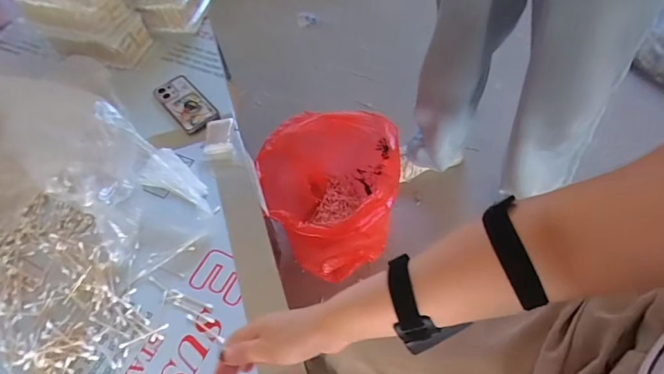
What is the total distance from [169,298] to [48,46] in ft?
2.464

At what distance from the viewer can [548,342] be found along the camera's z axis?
17.09 inches

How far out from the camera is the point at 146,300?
2.059 feet

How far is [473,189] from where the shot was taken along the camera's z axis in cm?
118.2

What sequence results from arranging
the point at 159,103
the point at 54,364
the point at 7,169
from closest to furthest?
the point at 54,364
the point at 7,169
the point at 159,103

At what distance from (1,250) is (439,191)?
1.003 meters

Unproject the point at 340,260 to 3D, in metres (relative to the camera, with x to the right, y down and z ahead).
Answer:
(0.020, 0.184, 1.037)

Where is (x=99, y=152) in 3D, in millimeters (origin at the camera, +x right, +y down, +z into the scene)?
(-400, -59, 714)

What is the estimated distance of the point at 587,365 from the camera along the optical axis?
404mm

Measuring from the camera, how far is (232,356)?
414 millimetres

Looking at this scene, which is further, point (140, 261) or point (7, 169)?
point (7, 169)

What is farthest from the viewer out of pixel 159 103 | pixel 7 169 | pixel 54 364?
pixel 159 103

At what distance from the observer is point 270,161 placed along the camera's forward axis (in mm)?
1149

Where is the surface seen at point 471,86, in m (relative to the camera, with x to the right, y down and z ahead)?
(0.306, -0.220, 0.908)

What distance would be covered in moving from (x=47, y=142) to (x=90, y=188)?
0.112 meters

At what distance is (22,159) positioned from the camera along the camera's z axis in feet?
2.276

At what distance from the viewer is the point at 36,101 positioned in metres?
0.776

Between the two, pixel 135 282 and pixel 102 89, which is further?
pixel 102 89

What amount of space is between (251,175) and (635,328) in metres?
0.608

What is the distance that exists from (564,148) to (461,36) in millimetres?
329

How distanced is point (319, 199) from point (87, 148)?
0.657 metres

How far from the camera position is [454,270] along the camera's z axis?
0.349 m

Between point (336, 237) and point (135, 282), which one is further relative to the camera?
point (336, 237)
